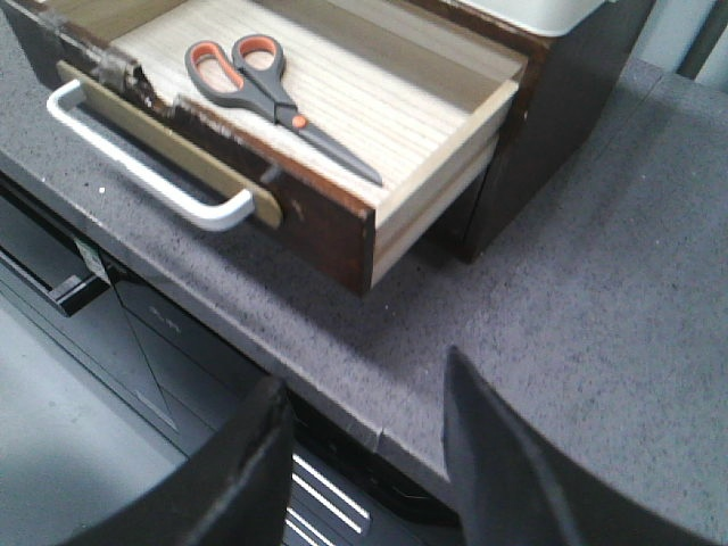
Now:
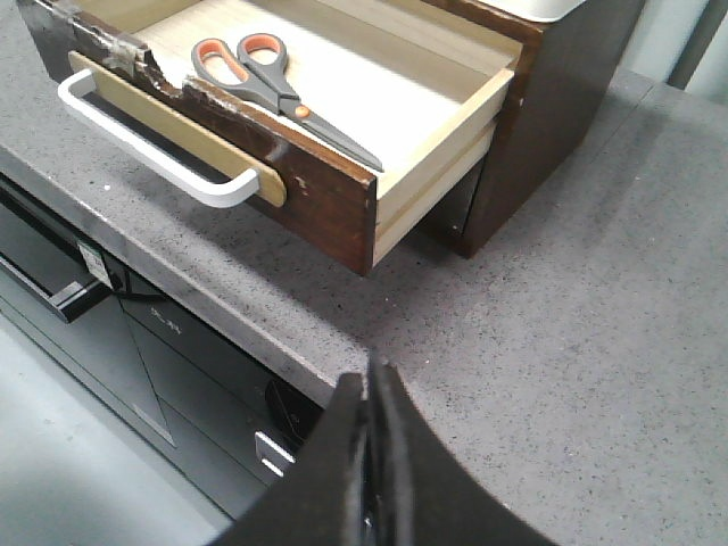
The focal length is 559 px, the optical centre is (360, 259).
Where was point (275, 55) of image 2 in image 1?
[272, 58]
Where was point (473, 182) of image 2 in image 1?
[475, 191]
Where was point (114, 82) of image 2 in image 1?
[103, 95]
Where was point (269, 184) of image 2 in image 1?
[264, 206]
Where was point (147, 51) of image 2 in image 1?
[137, 67]
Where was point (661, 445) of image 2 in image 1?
[660, 457]
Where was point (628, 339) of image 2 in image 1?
[629, 348]
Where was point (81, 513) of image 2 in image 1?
[87, 493]
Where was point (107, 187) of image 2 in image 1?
[102, 189]
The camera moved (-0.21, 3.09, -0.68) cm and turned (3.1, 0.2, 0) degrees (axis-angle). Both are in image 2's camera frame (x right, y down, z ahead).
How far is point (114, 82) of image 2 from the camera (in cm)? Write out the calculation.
Match in image 1: (103, 95)
Lens distortion: small
With the camera's turn undone = (103, 95) rotated by (-3.1, -0.2, 0) degrees = (104, 127)
Disparity in y = 127 - 82 = 45 px
Pixels from centre = 127 - 259 = -132 px
Depth = (focal length · move down - pixels from centre · move ahead) / disparity = (559 · 3.09 - (-132) · (-0.68)) / 45 = (1727.31 - 89.76) / 45 = 1637.55 / 45 = 36.4 cm
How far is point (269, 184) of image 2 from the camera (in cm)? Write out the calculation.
Match in image 1: (264, 206)
Lens distortion: small
With the camera's turn undone = (264, 206) rotated by (-3.1, -0.2, 0) degrees = (262, 236)
Disparity in y = 236 - 184 = 52 px
Pixels from centre = 236 - 259 = -23 px
Depth = (focal length · move down - pixels from centre · move ahead) / disparity = (559 · 3.09 - (-23) · (-0.68)) / 52 = (1727.31 - 15.64) / 52 = 1711.67 / 52 = 32.9 cm
